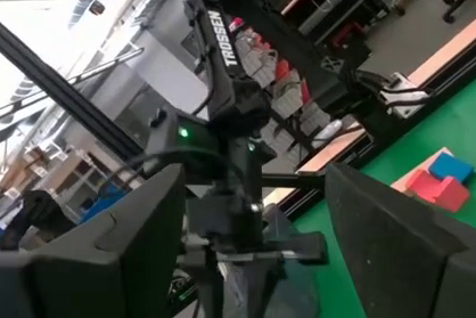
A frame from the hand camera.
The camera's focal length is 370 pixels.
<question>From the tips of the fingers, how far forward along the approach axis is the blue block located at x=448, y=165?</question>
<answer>approximately 29.0 cm</answer>
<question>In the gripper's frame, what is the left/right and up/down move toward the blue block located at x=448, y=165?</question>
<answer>right by 26.0 cm, down by 15.2 cm</answer>
